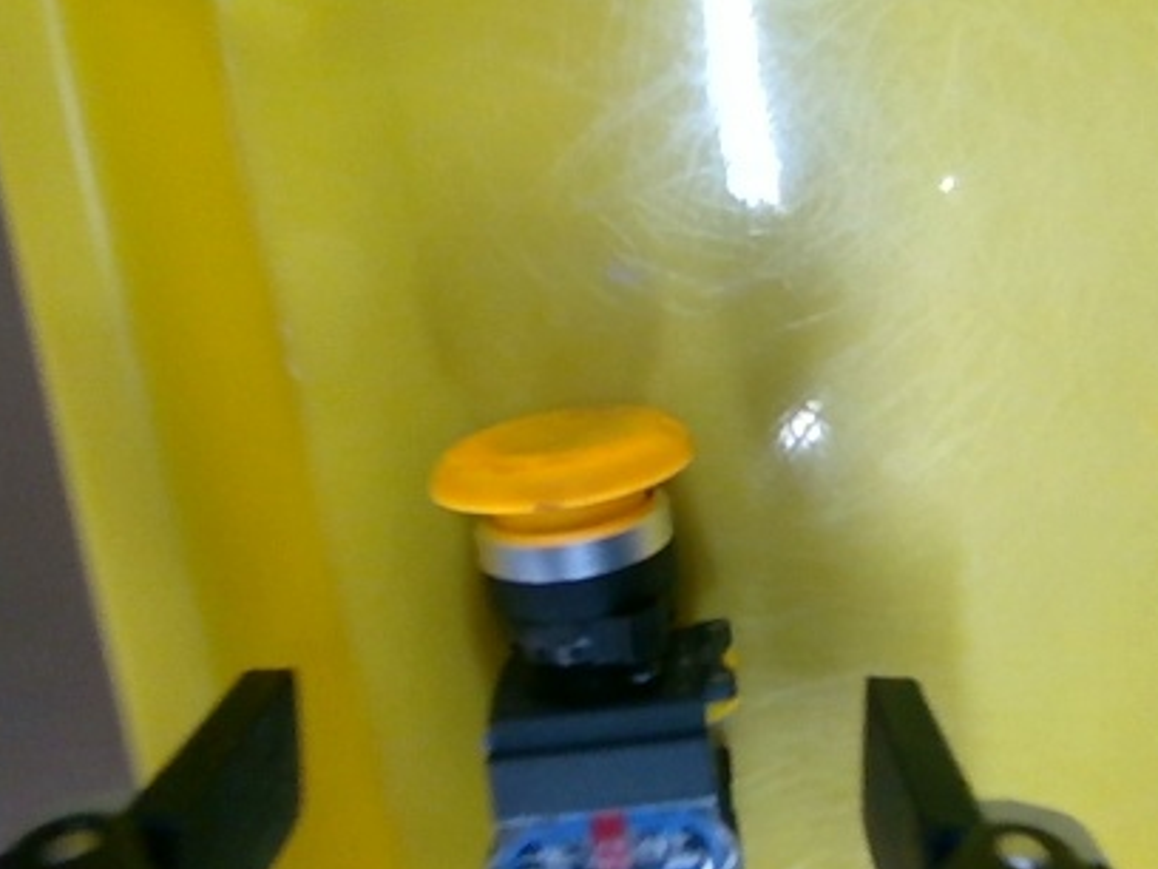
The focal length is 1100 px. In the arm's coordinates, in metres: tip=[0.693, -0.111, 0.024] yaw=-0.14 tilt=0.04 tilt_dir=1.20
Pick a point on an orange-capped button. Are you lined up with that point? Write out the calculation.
Orange-capped button: pixel (588, 700)
Going straight down, the gripper lands at: (590, 716)
Error right in the picture ≈ 0.001 m
Error up in the picture ≈ 0.003 m
Picture right, in the arm's axes = (cos(yaw), sin(yaw)) = (cos(-0.14), sin(-0.14)) = (0.990, -0.140)
Picture up, in the arm's axes = (-sin(yaw), cos(yaw)) = (0.140, 0.990)
Move = error right × picture right + error up × picture up = 0.001 × (0.990, -0.140) + 0.003 × (0.140, 0.990) = (0.001, 0.003) m
Goal = tip + move = (0.693, -0.111) + (0.001, 0.003) = (0.694, -0.108) m
Length of the move = √(0.001² + 0.003²) = 0.003 m
Lined up (within 0.02 m)? 0.003 < 0.02, so yes
